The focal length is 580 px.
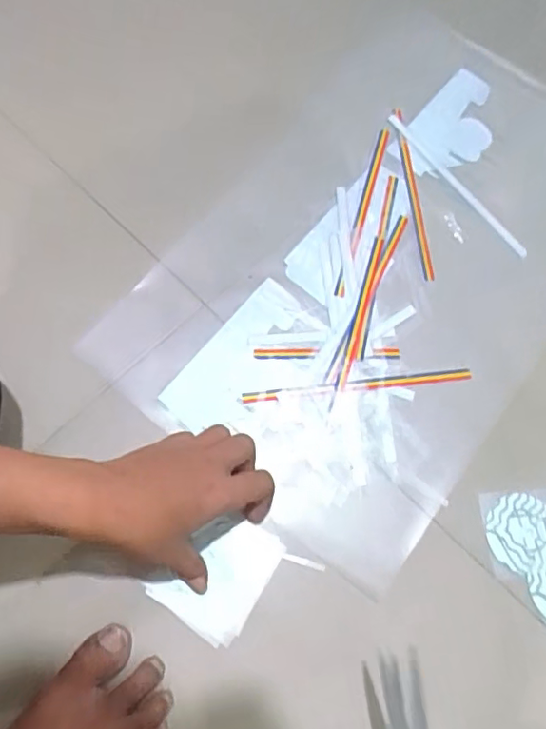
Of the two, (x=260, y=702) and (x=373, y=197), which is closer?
(x=260, y=702)

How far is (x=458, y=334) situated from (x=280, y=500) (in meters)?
0.241

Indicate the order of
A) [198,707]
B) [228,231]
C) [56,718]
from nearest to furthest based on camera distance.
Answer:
[56,718] → [198,707] → [228,231]

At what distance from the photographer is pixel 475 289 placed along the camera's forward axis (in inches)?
23.32

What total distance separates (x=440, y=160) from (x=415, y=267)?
0.143 meters

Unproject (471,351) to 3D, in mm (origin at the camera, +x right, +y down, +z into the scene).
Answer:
(194, -13, 568)

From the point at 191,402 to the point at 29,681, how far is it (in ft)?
0.836

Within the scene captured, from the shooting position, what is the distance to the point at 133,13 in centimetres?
50.0

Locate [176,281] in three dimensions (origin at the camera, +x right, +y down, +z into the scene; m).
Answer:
(-0.097, -0.084, 0.582)

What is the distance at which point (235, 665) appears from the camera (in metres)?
0.467

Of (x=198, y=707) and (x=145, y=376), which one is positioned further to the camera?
(x=145, y=376)

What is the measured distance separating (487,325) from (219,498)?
0.325m

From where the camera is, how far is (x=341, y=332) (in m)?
0.569

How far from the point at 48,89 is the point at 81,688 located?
61.9 centimetres

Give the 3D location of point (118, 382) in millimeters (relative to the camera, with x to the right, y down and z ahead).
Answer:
(-144, 16, 541)

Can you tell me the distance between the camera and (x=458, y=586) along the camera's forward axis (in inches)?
19.51

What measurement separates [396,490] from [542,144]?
0.435m

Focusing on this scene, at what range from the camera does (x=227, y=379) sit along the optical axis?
21.47 inches

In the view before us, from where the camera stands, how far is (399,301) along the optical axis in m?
0.586

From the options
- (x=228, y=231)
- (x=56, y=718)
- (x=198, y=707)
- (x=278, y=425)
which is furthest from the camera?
(x=228, y=231)

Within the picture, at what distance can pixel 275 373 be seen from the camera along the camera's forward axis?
55.3 cm

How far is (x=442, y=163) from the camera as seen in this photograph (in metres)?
0.651
